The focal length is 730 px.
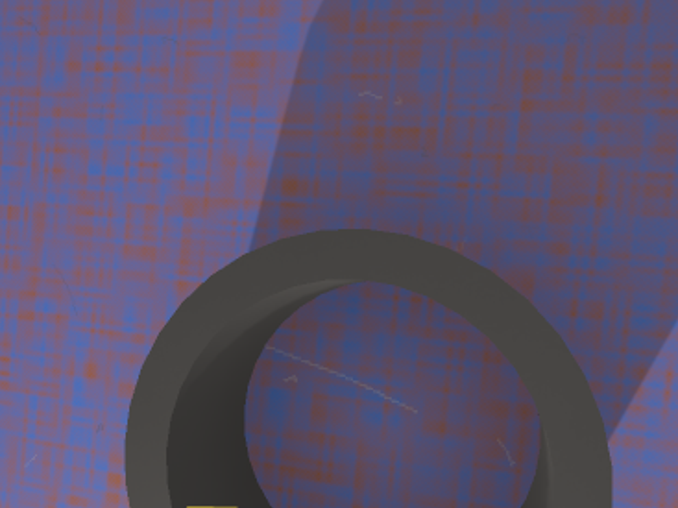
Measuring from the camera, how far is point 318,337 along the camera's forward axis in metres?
0.19

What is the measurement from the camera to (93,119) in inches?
8.14

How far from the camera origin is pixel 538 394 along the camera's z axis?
0.13 meters

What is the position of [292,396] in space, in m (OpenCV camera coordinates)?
(-0.012, 0.038, 0.191)

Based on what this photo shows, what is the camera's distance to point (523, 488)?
0.584 feet

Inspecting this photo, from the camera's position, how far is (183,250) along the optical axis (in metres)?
0.20

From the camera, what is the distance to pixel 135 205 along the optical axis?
203mm

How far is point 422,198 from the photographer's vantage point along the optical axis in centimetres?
18.6

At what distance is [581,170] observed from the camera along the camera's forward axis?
0.18 metres

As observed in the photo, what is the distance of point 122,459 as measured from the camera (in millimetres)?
201

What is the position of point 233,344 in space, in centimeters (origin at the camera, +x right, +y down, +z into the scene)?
(-2.4, 2.1, 16.4)
